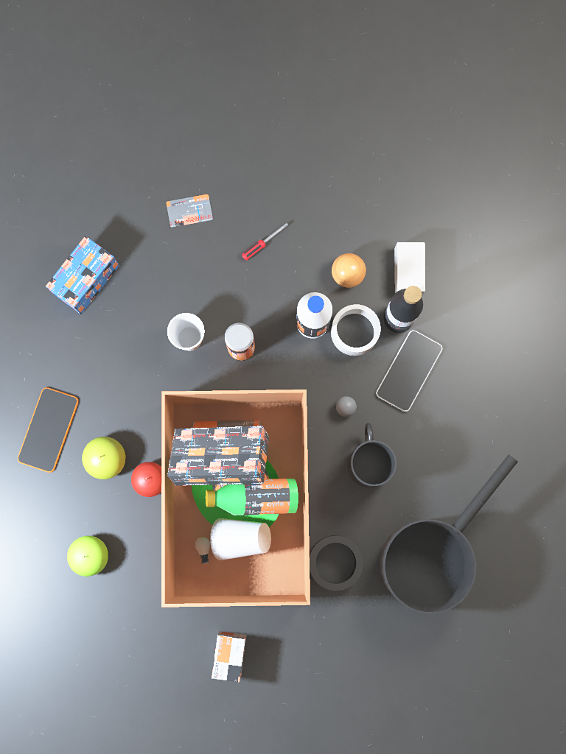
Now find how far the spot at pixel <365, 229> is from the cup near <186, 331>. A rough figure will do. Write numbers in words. forty-one centimetres
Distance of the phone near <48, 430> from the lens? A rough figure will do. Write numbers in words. two hundred six centimetres
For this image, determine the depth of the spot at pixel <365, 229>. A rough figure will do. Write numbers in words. two hundred twelve centimetres
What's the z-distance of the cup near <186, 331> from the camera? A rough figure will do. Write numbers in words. two hundred nine centimetres
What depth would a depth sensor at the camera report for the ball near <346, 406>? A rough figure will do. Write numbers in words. two hundred three centimetres
